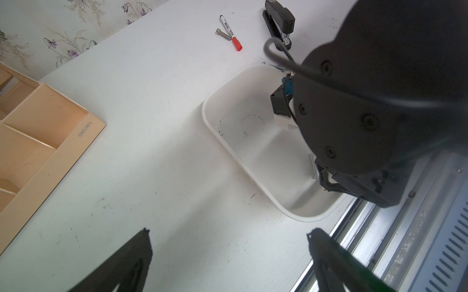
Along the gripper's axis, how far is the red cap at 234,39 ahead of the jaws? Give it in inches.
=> 16.7 inches.
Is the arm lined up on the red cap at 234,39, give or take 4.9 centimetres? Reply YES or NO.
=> NO.
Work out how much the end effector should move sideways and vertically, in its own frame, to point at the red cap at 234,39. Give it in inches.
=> 0.3 inches to the right; 4.8 inches up.
